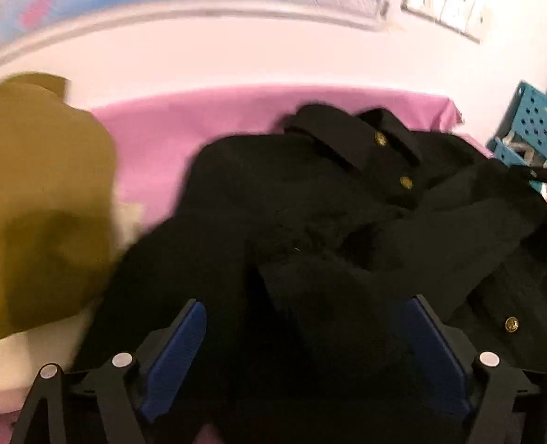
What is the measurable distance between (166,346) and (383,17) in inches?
17.08

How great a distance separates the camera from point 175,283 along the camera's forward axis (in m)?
0.145

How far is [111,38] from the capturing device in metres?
0.211

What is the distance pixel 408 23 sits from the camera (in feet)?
1.048

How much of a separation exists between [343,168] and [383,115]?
4.94 inches

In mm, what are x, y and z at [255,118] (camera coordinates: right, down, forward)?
(-24, -126, 336)

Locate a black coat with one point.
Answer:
(350, 202)

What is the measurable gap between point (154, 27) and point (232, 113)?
14.0cm

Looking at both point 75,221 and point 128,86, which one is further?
point 128,86

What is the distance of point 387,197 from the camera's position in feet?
0.802

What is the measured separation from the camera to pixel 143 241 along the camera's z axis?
0.525 feet

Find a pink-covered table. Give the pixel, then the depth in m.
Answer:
(163, 122), 0.289 m

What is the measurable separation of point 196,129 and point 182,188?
11.4 cm

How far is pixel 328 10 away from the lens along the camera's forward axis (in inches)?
10.90

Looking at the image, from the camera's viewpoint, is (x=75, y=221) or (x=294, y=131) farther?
(x=294, y=131)

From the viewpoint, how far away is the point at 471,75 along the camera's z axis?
1.452 ft

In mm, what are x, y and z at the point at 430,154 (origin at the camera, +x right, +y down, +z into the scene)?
(194, -86, 314)

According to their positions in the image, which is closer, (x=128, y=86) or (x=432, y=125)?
(x=128, y=86)

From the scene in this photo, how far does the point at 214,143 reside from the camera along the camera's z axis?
0.260 meters
